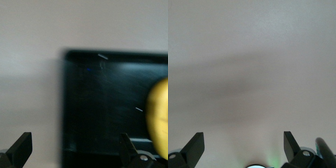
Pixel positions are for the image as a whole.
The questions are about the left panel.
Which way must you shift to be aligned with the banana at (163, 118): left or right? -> Right
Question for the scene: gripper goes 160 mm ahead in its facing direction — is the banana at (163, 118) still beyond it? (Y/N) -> N
